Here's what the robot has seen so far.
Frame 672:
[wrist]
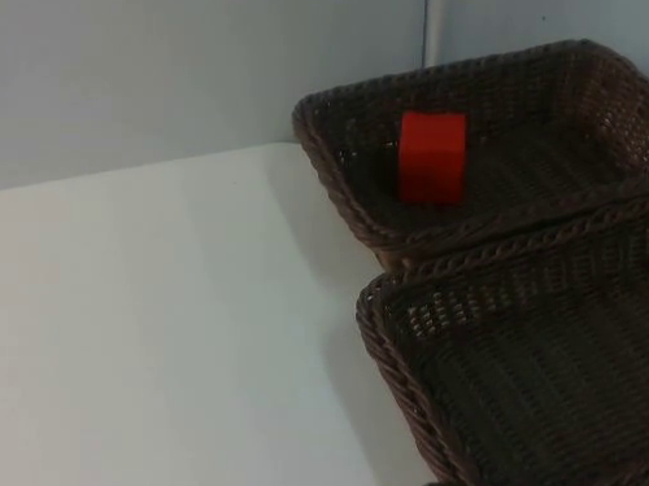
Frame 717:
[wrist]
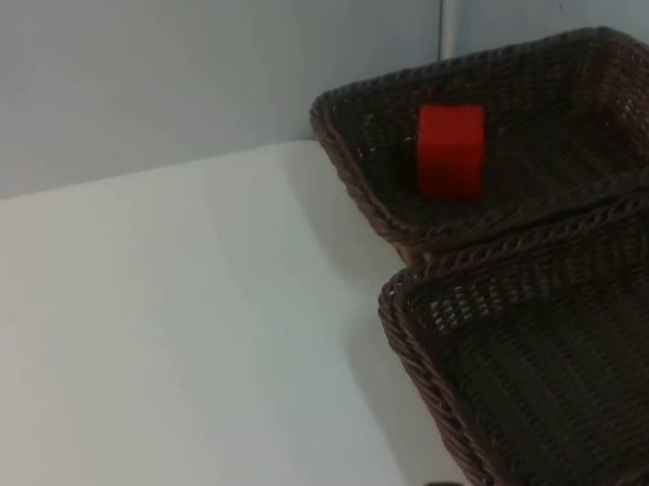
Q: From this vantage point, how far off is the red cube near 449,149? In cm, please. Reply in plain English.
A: From where the picture was taken, the red cube near 449,149 is about 58.5 centimetres away.
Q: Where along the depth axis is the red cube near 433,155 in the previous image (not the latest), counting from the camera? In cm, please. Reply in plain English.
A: The picture puts the red cube near 433,155 in the previous image (not the latest) at a depth of 58.8 centimetres.
